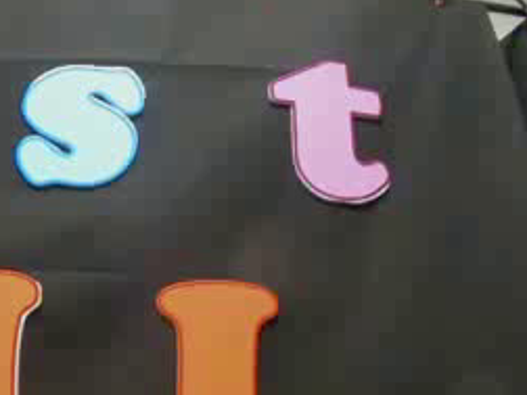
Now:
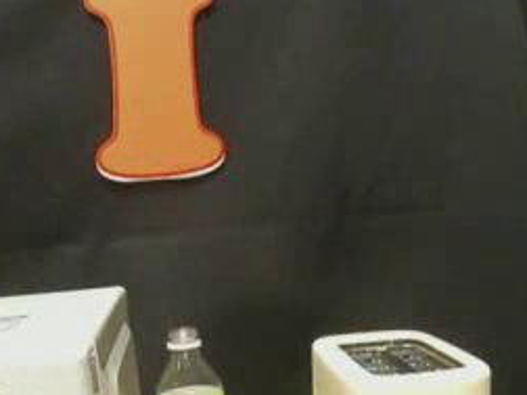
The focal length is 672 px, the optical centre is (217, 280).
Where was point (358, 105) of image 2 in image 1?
out of view
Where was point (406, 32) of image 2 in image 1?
[457, 339]
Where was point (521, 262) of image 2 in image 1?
out of view
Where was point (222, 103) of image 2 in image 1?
out of view
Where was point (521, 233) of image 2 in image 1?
out of view
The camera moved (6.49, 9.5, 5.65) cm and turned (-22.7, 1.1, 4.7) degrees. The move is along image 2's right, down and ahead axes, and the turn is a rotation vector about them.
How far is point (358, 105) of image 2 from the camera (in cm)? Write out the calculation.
Same point in image 1: out of view, so can't triangulate
Depth ≈ 89.4 cm
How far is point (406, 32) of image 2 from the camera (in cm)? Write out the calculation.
Same point in image 1: (457, 339)
Lens distortion: too large to triangulate
Depth ≈ 89.3 cm
